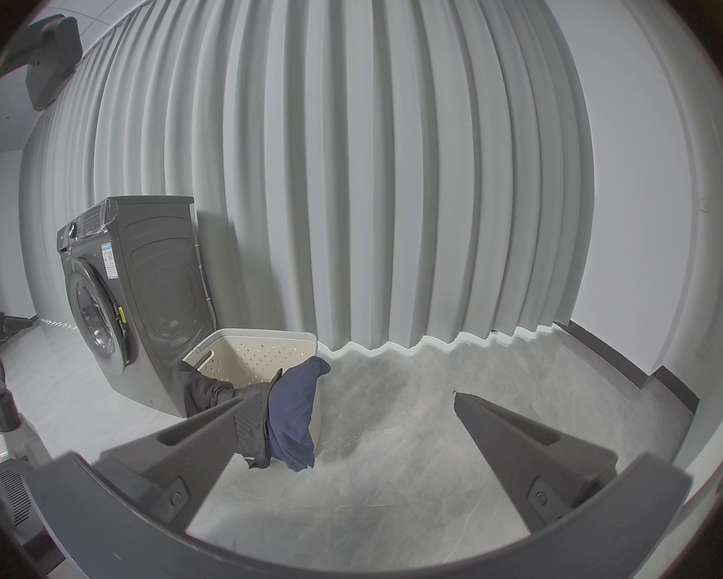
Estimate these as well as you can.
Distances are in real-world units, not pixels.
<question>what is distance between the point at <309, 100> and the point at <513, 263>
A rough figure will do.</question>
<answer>129 cm</answer>
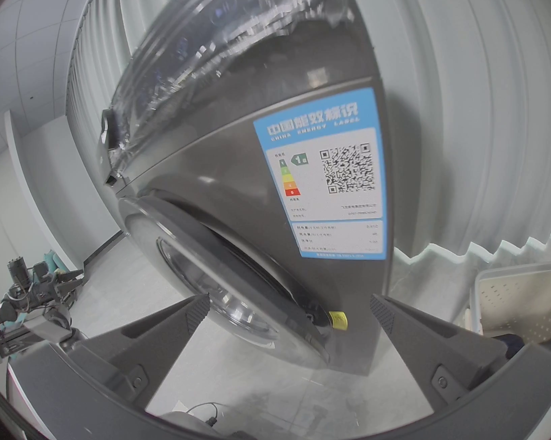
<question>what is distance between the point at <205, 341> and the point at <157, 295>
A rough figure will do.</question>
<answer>65 cm</answer>
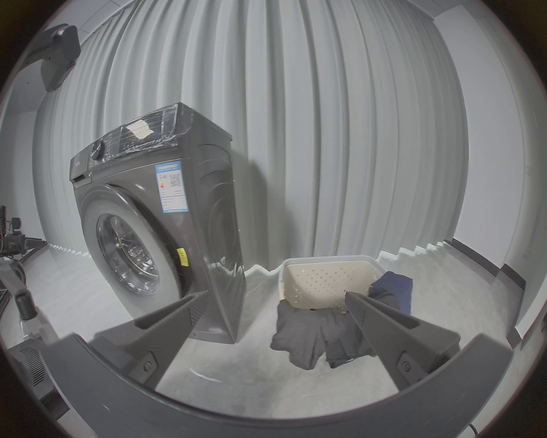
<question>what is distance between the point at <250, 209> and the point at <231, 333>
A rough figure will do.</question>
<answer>66 cm</answer>
